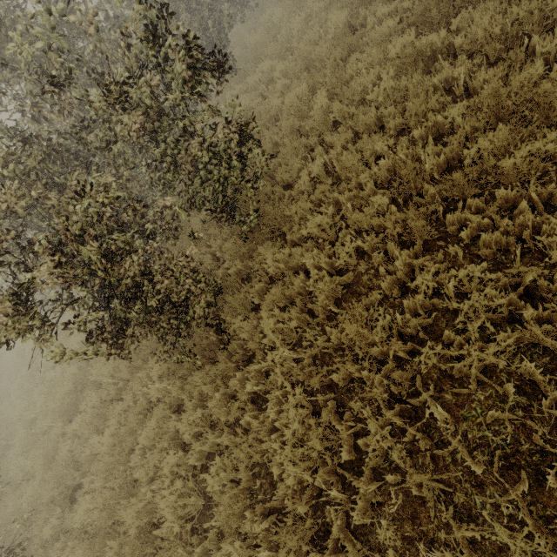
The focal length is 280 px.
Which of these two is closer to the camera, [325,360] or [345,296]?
[325,360]

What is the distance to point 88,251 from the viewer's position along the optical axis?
9.84 feet

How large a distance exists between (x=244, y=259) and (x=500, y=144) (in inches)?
174

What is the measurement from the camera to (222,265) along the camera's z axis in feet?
21.2

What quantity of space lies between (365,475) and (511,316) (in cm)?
229

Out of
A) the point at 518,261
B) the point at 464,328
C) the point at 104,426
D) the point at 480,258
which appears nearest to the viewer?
the point at 518,261

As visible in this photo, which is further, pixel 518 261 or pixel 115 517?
pixel 115 517

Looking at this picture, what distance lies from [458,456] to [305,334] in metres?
2.22

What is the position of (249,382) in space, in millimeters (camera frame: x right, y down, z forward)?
(-461, 1645, 4406)

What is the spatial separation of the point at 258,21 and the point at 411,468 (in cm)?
1692

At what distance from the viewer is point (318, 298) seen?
13.6ft

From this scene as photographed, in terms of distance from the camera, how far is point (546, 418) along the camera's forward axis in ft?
7.99

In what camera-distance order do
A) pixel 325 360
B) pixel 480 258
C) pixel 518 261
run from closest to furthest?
pixel 518 261 → pixel 480 258 → pixel 325 360

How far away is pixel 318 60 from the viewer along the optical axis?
7.45 m

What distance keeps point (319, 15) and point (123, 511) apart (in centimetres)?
1353

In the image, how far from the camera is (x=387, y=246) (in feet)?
12.9

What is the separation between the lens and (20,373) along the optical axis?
1200cm

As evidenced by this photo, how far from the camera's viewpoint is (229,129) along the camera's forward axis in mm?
4535

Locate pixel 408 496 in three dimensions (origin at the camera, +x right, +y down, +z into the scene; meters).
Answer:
(1.33, 2.23, 2.85)

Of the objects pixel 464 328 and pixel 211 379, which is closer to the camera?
pixel 464 328

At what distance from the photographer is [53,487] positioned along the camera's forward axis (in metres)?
6.30

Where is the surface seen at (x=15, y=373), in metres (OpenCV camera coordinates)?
(-11.39, 4.12, 12.05)

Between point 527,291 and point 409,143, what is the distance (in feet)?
10.3
